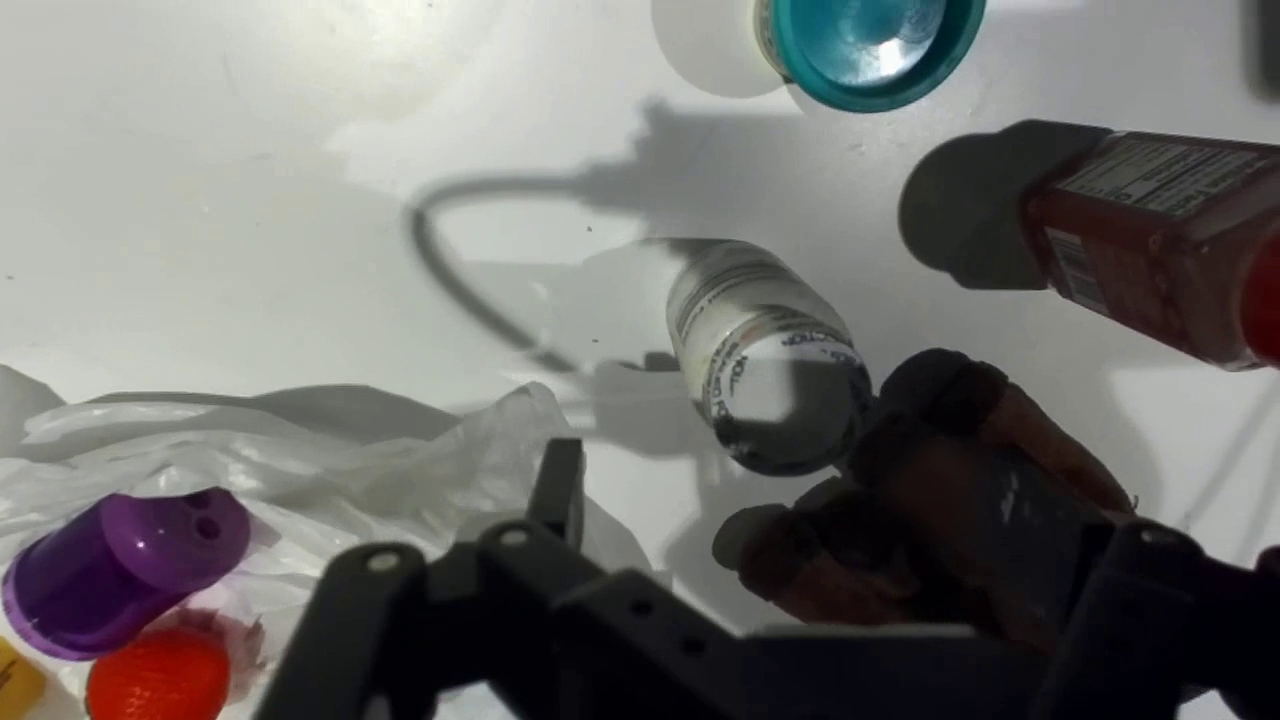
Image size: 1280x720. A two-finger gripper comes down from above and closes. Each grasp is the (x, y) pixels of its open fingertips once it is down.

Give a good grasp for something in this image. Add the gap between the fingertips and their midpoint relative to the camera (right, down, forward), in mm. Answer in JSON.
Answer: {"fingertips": [[662, 413], [869, 294]], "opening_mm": 67, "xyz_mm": [34, -2, 207]}

